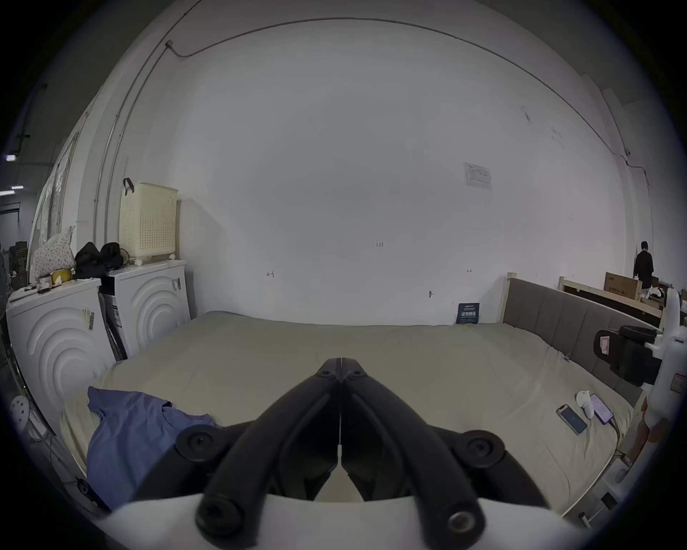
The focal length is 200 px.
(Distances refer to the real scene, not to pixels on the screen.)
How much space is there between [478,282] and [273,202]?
1388 millimetres

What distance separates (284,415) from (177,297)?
135.7 cm

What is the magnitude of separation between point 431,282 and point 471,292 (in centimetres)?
31.4

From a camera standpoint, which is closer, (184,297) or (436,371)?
(436,371)

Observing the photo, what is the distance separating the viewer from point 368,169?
1063mm

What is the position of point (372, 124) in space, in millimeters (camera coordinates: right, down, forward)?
(175, -921, 1011)

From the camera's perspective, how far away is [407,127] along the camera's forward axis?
3.312 ft

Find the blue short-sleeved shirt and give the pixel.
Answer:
[128,437]

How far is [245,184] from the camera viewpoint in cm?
107.9

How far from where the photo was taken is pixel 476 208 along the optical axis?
1.08 m

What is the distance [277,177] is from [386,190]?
2.128ft

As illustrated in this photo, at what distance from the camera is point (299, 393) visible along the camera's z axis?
7.6cm

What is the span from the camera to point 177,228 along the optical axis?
44.26 inches

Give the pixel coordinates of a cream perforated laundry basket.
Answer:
(148, 220)

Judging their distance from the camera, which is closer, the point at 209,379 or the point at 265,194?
the point at 209,379

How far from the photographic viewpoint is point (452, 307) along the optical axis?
1.18 metres

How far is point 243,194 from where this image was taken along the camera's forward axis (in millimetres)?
1089

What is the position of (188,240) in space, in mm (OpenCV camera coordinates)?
(-1094, -248, 1140)

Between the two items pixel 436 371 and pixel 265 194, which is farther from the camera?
pixel 265 194
